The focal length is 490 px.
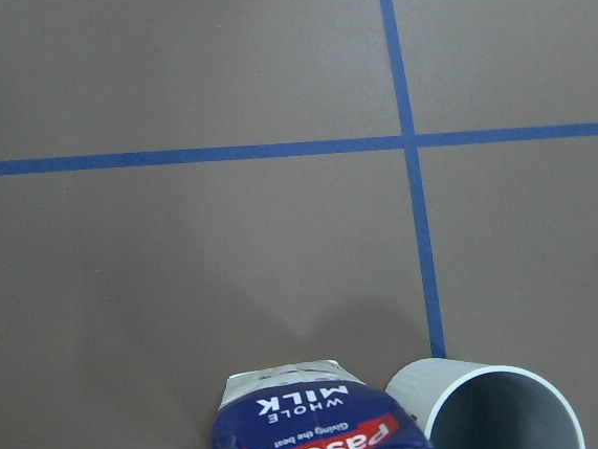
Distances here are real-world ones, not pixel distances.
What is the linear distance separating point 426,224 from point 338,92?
0.131 metres

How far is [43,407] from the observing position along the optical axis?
331 millimetres

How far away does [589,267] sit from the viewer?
0.394 m

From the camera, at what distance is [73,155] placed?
36.5cm

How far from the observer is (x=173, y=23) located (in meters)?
0.396

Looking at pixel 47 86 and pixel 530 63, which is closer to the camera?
pixel 47 86

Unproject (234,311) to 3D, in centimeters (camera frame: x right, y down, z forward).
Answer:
(-4.9, 6.6, 36.7)

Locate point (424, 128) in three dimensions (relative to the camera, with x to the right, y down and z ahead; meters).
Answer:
(0.105, -0.081, 0.410)

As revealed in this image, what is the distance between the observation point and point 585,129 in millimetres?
418

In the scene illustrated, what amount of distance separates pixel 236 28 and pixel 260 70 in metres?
0.041

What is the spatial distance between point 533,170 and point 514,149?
0.076ft

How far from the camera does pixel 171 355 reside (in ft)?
1.157

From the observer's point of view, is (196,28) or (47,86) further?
(196,28)

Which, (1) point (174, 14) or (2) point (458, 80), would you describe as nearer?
(1) point (174, 14)

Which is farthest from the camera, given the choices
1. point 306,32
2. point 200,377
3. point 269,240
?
point 306,32

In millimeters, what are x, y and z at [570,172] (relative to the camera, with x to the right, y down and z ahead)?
(227, -44, 408)

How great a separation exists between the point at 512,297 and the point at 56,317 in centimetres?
34.5

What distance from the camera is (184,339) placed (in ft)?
1.170

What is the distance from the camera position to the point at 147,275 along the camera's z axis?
36.0cm

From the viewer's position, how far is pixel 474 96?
16.48 inches

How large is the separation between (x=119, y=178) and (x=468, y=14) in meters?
0.330

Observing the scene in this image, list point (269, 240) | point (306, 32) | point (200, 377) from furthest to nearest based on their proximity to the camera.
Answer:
point (306, 32)
point (269, 240)
point (200, 377)

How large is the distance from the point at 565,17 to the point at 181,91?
348 mm
